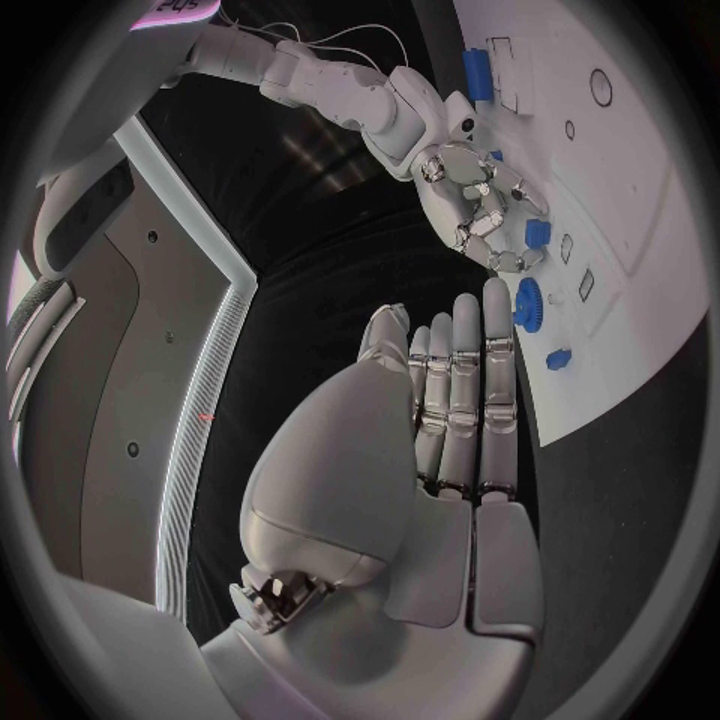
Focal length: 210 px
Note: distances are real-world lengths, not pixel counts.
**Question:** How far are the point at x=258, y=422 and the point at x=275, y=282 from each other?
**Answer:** 847 mm

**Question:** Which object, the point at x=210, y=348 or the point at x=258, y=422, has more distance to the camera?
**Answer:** The point at x=210, y=348

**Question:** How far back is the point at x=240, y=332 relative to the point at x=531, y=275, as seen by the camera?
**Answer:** 1185 mm

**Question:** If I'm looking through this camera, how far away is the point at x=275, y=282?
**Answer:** 1398 mm

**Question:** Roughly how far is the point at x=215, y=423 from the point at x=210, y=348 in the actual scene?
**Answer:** 419 mm

